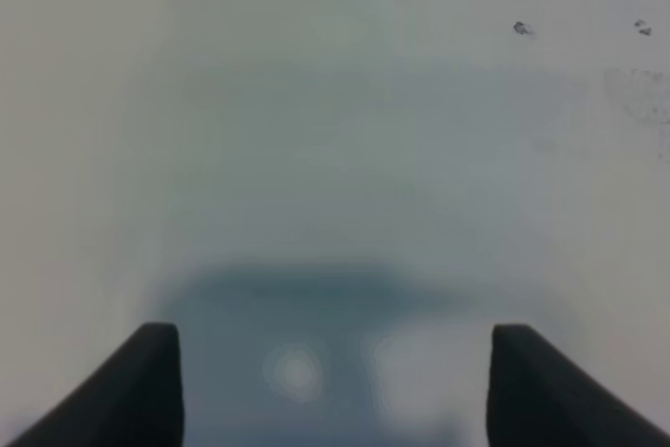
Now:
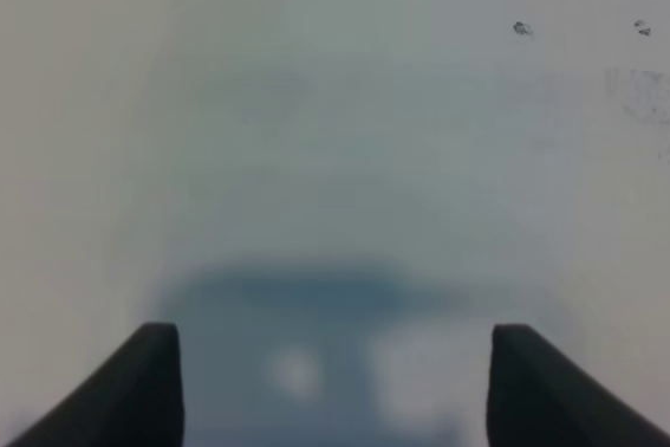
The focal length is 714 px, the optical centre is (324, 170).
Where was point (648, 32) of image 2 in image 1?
[648, 32]
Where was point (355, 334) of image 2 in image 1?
[354, 333]
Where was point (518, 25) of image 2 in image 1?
[518, 25]
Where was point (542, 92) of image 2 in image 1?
[543, 92]
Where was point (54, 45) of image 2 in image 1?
[53, 44]
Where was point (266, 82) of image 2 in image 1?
[265, 81]
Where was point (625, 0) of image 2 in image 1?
[625, 0]
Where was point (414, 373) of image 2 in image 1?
[413, 373]
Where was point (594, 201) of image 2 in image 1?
[595, 201]
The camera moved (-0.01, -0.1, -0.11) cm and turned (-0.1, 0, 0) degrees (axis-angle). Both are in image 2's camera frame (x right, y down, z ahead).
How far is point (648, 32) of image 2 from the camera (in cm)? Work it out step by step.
In image 1: (648, 32)
Lens distortion: small
Corrected for the turn = (648, 32) rotated by (0.1, 0, 0) degrees = (648, 31)
Shift in y = 31 - 32 = -1 px, too small to triangulate
Depth by eye ≈ 41.8 cm
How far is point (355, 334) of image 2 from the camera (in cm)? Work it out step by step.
In image 1: (354, 333)
Lens distortion: small
Corrected for the turn = (354, 333) rotated by (0.1, 0, 0) degrees = (354, 332)
Shift in y = 332 - 334 = -2 px, too small to triangulate
Depth by eye ≈ 31.1 cm
